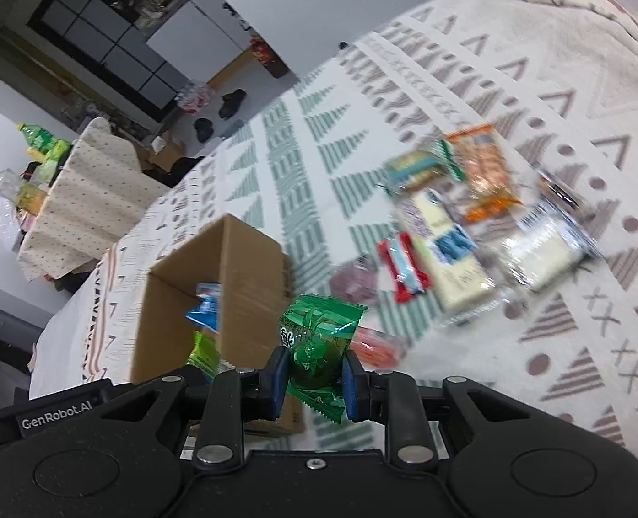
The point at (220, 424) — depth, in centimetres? Roughly 6.5 cm
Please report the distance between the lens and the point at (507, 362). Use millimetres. Roughly 207 mm
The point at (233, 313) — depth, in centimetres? Roughly 26.2 cm
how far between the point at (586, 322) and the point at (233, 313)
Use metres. Roughly 0.268 m
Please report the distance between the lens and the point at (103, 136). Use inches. Roughly 35.8 in
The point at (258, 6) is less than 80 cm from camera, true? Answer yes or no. No
